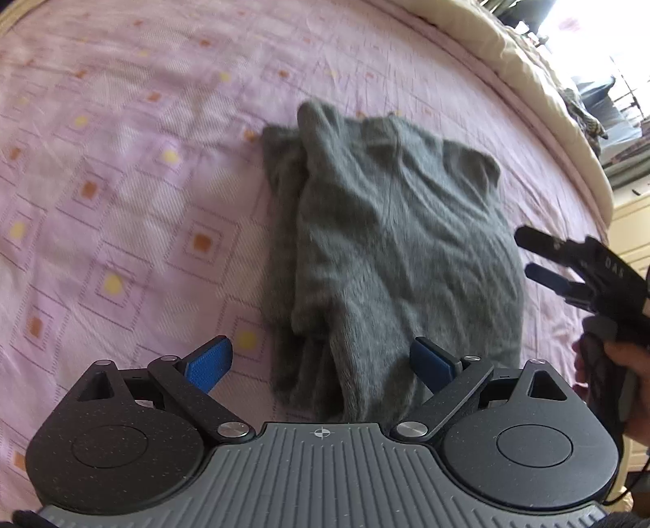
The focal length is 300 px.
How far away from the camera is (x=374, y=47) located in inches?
11.58

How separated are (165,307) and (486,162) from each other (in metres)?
0.281

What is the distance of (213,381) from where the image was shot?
11.4 centimetres

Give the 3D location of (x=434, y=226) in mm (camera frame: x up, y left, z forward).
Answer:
(30, -72, 185)

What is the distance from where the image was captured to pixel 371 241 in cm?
16.0

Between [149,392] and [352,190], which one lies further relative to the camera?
[352,190]

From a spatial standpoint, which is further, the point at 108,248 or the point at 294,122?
the point at 294,122

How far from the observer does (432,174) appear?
20.1 cm

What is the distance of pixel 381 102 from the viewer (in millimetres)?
252

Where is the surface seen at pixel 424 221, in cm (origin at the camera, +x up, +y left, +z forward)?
(3.2, -6.4, 18.2)

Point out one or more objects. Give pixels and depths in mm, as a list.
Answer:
- bed (122, 203): 135 mm

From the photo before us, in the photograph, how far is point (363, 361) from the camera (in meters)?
0.134

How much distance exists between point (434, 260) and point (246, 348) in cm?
11.9

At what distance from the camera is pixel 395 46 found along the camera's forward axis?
0.323 m

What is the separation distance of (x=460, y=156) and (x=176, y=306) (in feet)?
0.806

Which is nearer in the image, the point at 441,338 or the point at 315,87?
the point at 441,338

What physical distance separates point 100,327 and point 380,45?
0.412m

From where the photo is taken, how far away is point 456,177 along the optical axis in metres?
0.221
